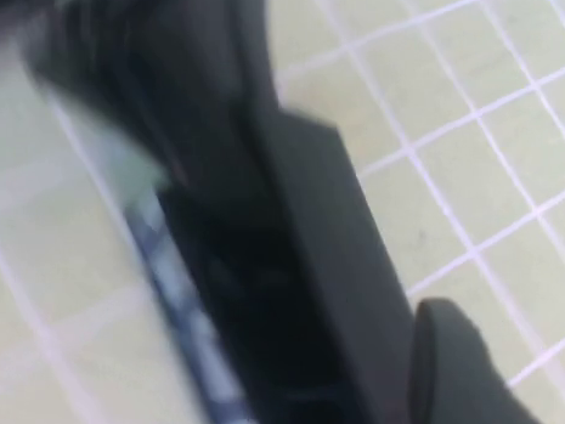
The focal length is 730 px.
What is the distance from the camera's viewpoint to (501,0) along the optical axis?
1.211 feet

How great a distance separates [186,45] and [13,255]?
3.68 inches

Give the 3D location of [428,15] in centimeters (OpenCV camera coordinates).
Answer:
(6.8, -9.2, 34.8)

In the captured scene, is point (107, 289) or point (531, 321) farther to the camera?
point (531, 321)

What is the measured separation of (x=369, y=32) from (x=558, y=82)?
0.102 m

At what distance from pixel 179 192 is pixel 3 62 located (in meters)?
0.092

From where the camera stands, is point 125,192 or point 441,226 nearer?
point 125,192

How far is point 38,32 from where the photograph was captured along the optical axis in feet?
0.600

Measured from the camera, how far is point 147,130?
19.4 centimetres

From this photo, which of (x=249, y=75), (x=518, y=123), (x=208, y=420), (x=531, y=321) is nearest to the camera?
(x=249, y=75)

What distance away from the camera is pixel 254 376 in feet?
0.730

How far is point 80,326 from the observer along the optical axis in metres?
0.233

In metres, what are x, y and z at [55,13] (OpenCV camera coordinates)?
(-0.054, -0.047, 0.177)

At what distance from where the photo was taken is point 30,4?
173 millimetres

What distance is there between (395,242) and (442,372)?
0.693 feet

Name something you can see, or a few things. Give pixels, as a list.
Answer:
- case [322, 229]

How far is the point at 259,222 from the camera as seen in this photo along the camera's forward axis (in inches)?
8.72

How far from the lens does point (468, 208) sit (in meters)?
0.321
